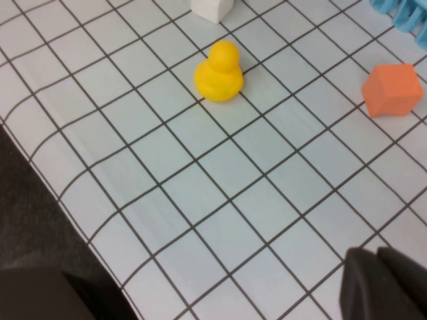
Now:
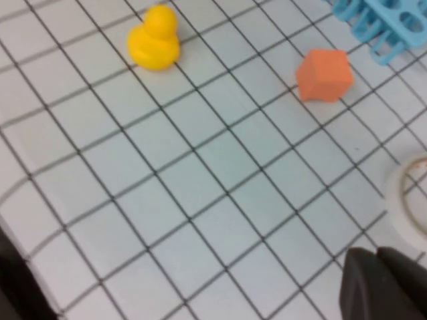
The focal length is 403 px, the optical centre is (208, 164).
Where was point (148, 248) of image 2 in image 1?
[230, 274]
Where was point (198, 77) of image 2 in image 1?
[263, 104]
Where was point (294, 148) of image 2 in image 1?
[367, 166]
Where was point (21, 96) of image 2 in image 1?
[105, 137]
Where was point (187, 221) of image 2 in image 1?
[265, 246]
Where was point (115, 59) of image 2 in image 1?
[184, 95]
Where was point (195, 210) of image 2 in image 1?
[271, 235]
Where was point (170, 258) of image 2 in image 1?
[251, 283]
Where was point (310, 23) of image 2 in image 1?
[372, 39]
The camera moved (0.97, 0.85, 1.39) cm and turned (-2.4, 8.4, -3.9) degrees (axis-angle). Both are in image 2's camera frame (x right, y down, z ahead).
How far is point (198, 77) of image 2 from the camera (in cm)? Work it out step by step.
In image 1: (263, 104)
Lens distortion: small
Without the rotation = (263, 104) rotated by (2.4, -8.4, 3.9) degrees = (208, 89)
Disparity in y = 89 - 77 = 12 px
Pixels from centre = 89 - 164 = -75 px
Depth = (focal length * move down - pixels from centre * move ahead) / disparity = (403 * 0.85 - (-75) * 1.39) / 12 = (342.55 - (-104.25)) / 12 = 446.8 / 12 = 37.2 cm
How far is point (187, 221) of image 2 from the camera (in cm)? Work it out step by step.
In image 1: (265, 246)
Lens distortion: small
Without the rotation = (265, 246) rotated by (2.4, -8.4, 3.9) degrees = (200, 230)
Disparity in x = 200 - 187 = 13 px
Pixels from centre = 200 - 208 = -8 px
Depth = (focal length * move right - pixels from centre * move ahead) / disparity = (403 * 0.97 - (-8) * 1.39) / 13 = (390.91 - (-11.12)) / 13 = 402.03 / 13 = 30.9 cm
